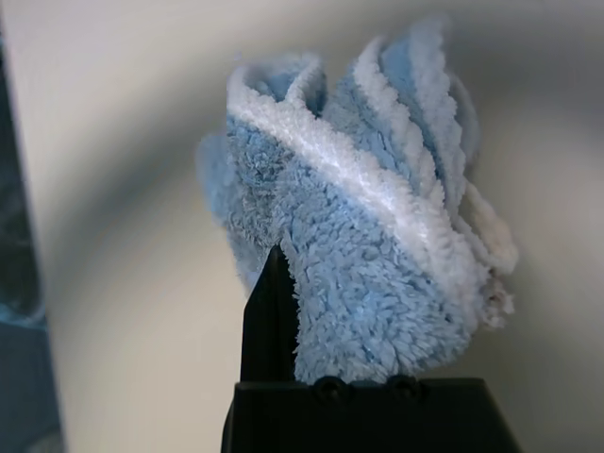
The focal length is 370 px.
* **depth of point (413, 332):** 88 mm.
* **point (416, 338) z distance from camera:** 87 mm.
